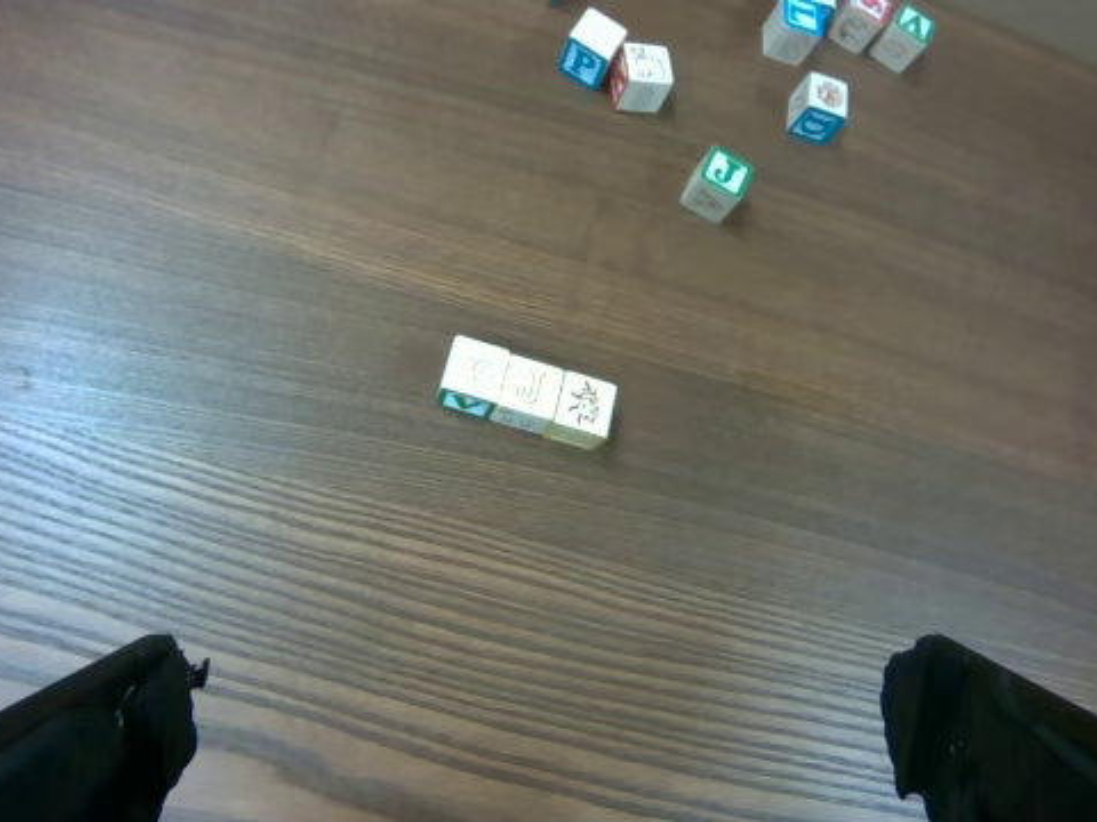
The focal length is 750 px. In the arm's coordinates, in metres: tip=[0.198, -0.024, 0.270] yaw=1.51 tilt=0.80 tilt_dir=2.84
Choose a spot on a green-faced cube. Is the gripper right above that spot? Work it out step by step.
Green-faced cube: pixel (716, 190)
Spot straight below the gripper: (411, 658)
Offset right in the image ~ 0.167 m
Offset up in the image ~ 0.276 m
Image right, in the arm's axes = (cos(yaw), sin(yaw)) = (cos(1.51), sin(1.51)) = (0.061, 0.998)
Image up, in the arm's axes = (-sin(yaw), cos(yaw)) = (-0.998, 0.061)
Move = offset right * image right + offset up * image up = 0.167 * (0.061, 0.998) + 0.276 * (-0.998, 0.061) = (-0.265, 0.184) m
New position = tip + move = (0.198, -0.024) + (-0.265, 0.184) = (-0.067, 0.160) m
Length of the move = sqrt((-0.265)**2 + 0.184**2) = 0.323 m
Lined up (within 0.02 m)? 0.323 >= 0.02, so no
